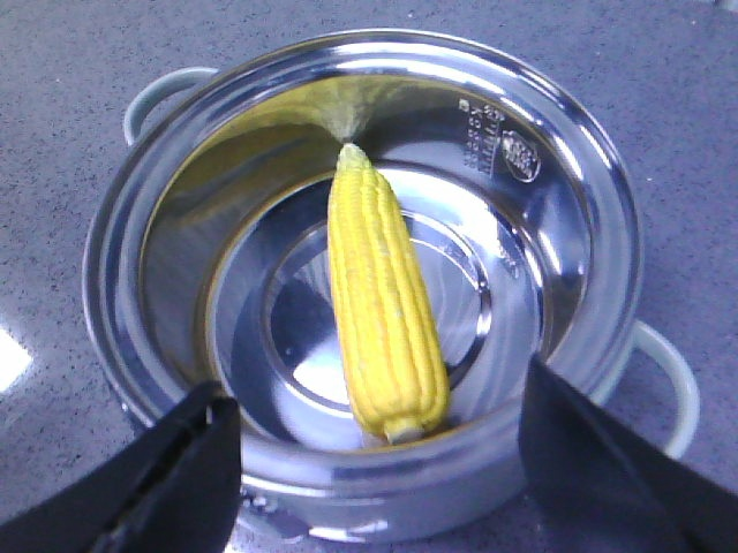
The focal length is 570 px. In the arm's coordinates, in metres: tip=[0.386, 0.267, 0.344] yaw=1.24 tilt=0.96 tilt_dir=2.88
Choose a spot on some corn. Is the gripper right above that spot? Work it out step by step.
Corn: at (388, 336)
Where the gripper would land: (408, 509)
Error right in the image ≈ -0.007 m
Error up in the image ≈ 0.078 m
Image right, in the arm's axes = (cos(yaw), sin(yaw)) = (cos(1.24), sin(1.24)) = (0.325, 0.946)
Image up, in the arm's axes = (-sin(yaw), cos(yaw)) = (-0.946, 0.325)
Move = error right × image right + error up × image up = -0.007 × (0.325, 0.946) + 0.078 × (-0.946, 0.325) = (-0.076, 0.019) m
Goal = tip + move = (0.386, 0.267) + (-0.076, 0.019) = (0.310, 0.286) m
Length of the move = √((-0.076)² + 0.019²) = 0.078 m
Lined up (within 0.02 m)? 0.078 ≥ 0.02, so no
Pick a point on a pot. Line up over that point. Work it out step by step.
Pot: at (205, 270)
Where the gripper would land: (408, 509)
Error right in the image ≈ -0.107 m
Error up in the image ≈ 0.135 m
Image right, in the arm's axes = (cos(yaw), sin(yaw)) = (cos(1.24), sin(1.24)) = (0.325, 0.946)
Image up, in the arm's axes = (-sin(yaw), cos(yaw)) = (-0.946, 0.325)
Move = error right × image right + error up × image up = -0.107 × (0.325, 0.946) + 0.135 × (-0.946, 0.325) = (-0.162, -0.057) m
Goal = tip + move = (0.386, 0.267) + (-0.162, -0.057) = (0.224, 0.210) m
Length of the move = √((-0.162)² + (-0.057)²) = 0.172 m
Lined up already (within 0.02 m)? 0.172 ≥ 0.02, so no
